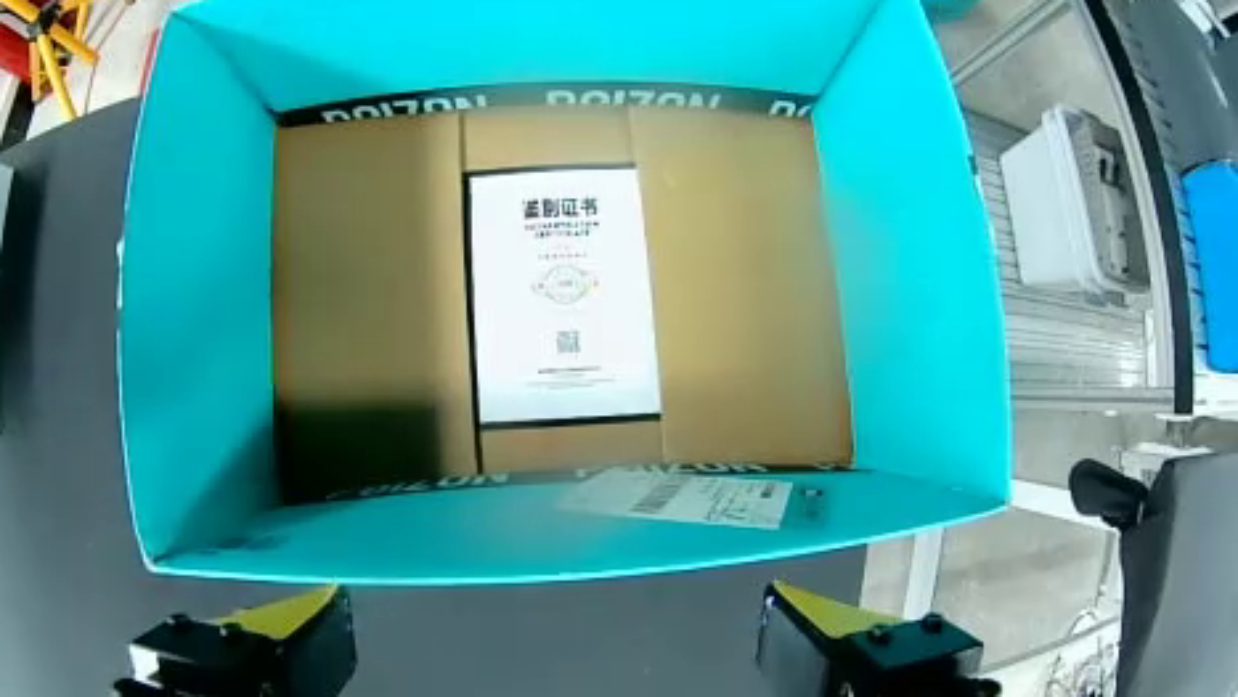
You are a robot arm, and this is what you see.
Operator: how far and which way, in camera directions (left/right, up/down, forward/back), is the white card seen at 563,292 from the teal box seen at 839,54?
A: 172 mm right, then 149 mm down, then 80 mm forward
B: 172 mm left, then 149 mm down, then 80 mm forward
C: 172 mm right, then 149 mm up, then 80 mm forward
D: 172 mm left, then 149 mm up, then 80 mm forward
Robot: B
Operator: Which direction, right or left, would a robot push the smaller paper slip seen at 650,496 to get it to the teal box seen at 839,54?
A: left
B: right
Robot: B
Operator: Does the white card come in wider than 53 mm?
A: No
B: Yes
Robot: B
Operator: relative to the white card, is the smaller paper slip down or up in the photo
A: down
B: up
Robot: A
